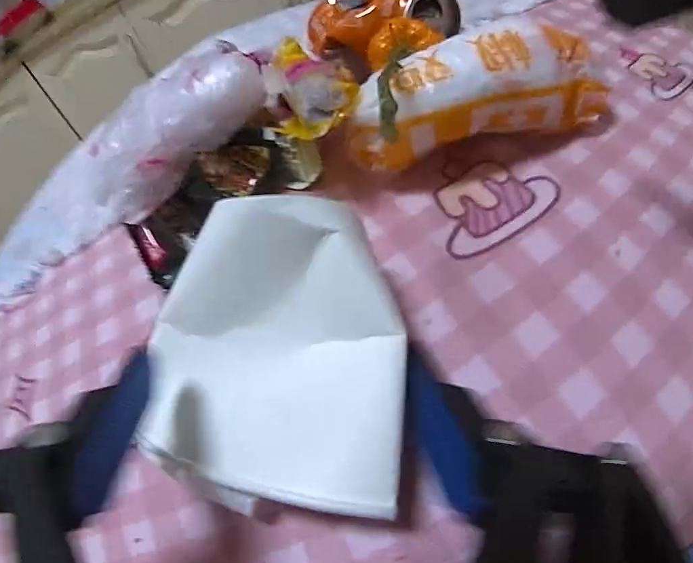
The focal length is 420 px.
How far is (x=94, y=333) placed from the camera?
17.1 centimetres

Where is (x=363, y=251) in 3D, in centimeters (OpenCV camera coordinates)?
(0.5, -0.8, 11.4)

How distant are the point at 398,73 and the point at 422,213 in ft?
0.181

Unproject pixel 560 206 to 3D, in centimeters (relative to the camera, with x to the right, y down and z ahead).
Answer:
(8.4, -2.6, 14.5)

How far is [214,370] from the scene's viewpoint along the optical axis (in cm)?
11.4

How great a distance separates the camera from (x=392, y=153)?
15.6 cm

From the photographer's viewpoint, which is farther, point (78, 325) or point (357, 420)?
point (78, 325)

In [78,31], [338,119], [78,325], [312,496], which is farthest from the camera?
[78,31]

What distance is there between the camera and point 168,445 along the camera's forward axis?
104 mm

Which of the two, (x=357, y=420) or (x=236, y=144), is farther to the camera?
(x=236, y=144)

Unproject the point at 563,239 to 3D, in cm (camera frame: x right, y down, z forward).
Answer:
(8.0, -1.3, 13.8)

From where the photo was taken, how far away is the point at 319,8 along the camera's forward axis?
225 millimetres

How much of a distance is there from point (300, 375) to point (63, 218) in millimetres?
235

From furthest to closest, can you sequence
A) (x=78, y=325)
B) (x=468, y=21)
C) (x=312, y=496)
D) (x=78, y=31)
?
1. (x=78, y=31)
2. (x=468, y=21)
3. (x=78, y=325)
4. (x=312, y=496)

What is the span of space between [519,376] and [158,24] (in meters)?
1.001

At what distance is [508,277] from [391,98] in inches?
3.00

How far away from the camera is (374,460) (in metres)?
0.097

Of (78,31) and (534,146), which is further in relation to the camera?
(78,31)

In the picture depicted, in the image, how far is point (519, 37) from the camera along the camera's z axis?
0.455 feet

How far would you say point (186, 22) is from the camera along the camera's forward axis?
752mm

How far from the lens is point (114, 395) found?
0.266ft

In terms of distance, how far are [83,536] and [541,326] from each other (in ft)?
0.584

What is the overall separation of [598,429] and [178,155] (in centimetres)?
19.8
